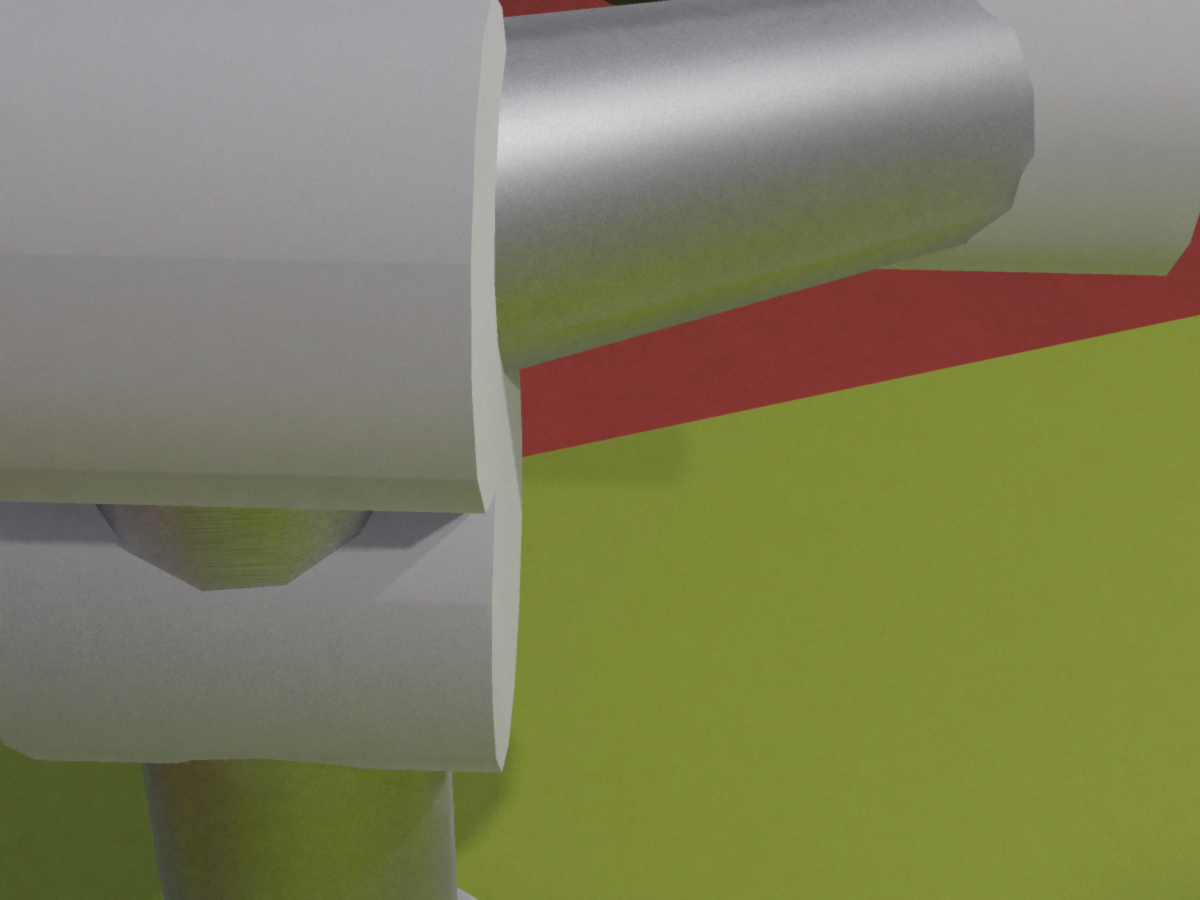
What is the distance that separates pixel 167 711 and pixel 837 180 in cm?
18.8

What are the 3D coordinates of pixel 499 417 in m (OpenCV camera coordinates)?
(-0.020, -0.007, 0.356)

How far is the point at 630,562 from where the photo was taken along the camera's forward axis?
0.72 m

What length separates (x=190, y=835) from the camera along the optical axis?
403 millimetres

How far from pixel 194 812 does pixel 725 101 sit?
197 millimetres

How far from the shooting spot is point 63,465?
307 mm

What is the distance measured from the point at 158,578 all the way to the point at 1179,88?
284 mm

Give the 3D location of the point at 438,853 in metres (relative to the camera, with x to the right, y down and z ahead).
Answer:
(-0.039, 0.099, 0.430)

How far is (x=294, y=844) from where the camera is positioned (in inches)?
15.60

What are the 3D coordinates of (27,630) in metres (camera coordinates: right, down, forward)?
(-0.115, 0.036, 0.353)

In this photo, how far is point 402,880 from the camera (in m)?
0.42

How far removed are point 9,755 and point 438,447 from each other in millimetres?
385

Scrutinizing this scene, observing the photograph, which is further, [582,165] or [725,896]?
[725,896]

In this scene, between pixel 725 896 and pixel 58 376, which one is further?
pixel 725 896

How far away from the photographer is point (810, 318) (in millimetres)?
2352

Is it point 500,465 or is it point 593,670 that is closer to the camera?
point 500,465

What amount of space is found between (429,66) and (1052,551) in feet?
1.66

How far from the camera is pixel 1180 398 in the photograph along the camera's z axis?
0.84 m

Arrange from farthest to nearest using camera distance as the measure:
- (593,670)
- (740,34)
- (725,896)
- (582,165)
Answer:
(593,670), (725,896), (740,34), (582,165)

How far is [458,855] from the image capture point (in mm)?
585

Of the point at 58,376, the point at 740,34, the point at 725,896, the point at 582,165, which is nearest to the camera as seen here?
the point at 58,376

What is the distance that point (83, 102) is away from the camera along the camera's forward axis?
0.29 m

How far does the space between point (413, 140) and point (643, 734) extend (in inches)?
15.18
